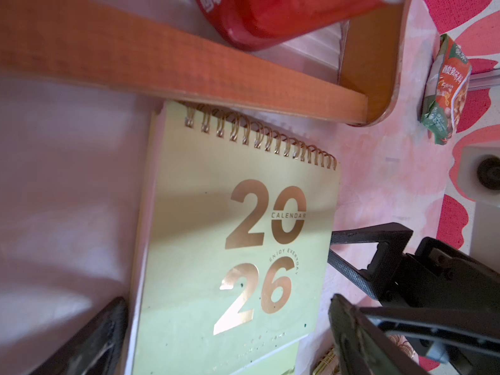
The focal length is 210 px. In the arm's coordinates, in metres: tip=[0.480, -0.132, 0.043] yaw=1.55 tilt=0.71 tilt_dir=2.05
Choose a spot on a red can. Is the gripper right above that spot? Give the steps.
Red can: at (255, 24)
Spot straight below the gripper: (207, 288)
Gap right in the picture ≈ 0.013 m
Gap up in the picture ≈ 0.110 m
Picture right, in the arm's axes = (cos(yaw), sin(yaw)) = (cos(1.55), sin(1.55)) = (0.021, 1.000)
Picture up, in the arm's axes = (-sin(yaw), cos(yaw)) = (-1.000, 0.021)
Move = gap right × picture right + gap up × picture up = 0.013 × (0.021, 1.000) + 0.110 × (-1.000, 0.021) = (-0.110, 0.015) m
Target = tip + move = (0.480, -0.132) + (-0.110, 0.015) = (0.370, -0.117) m
Length of the move = √((-0.110)² + 0.015²) = 0.111 m
Lined up (within 0.02 m)? 0.111 ≥ 0.02, so no
